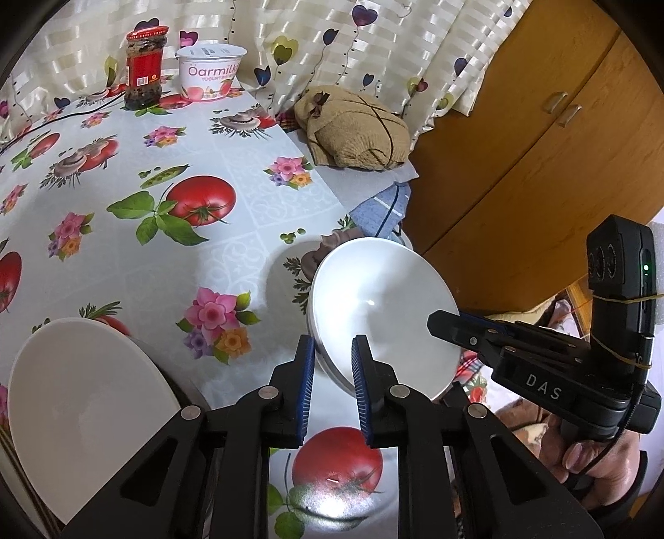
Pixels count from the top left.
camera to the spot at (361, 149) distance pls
around 47.5 cm
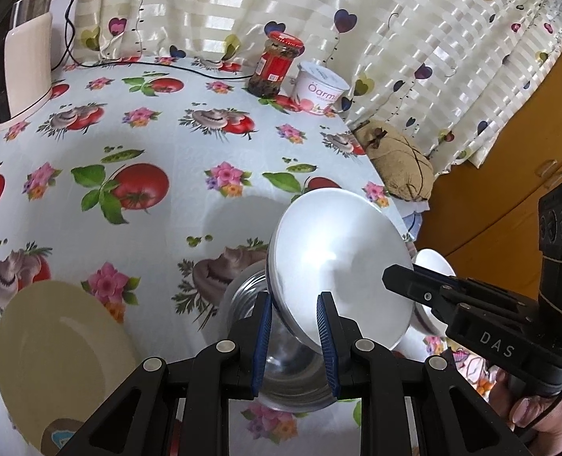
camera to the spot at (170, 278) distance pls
around 19.5 cm
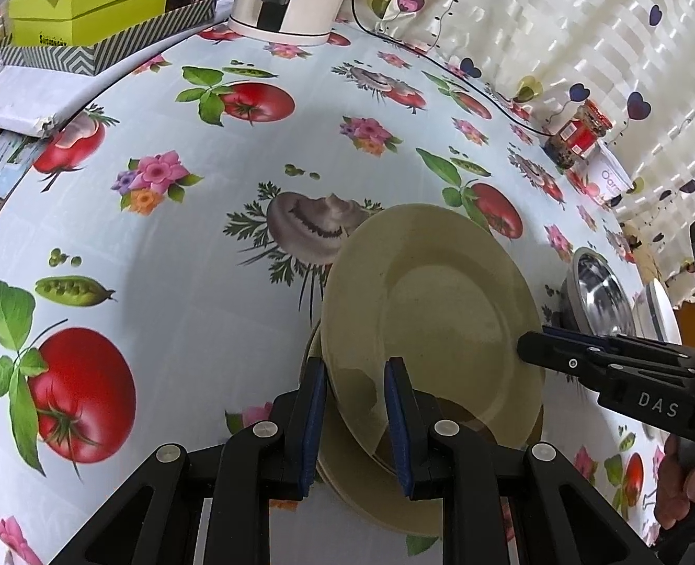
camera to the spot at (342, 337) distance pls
around 12.9 cm
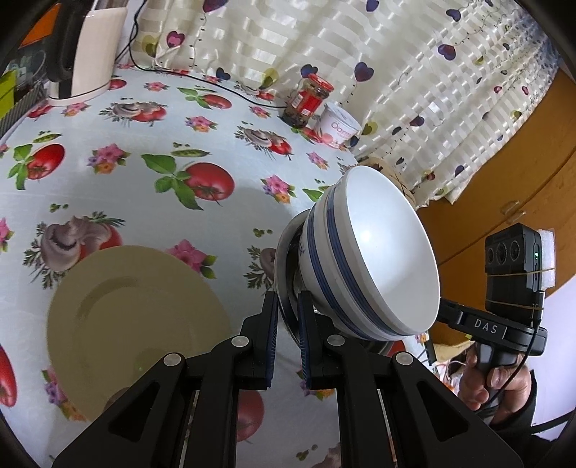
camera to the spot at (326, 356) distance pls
around 7.3 cm
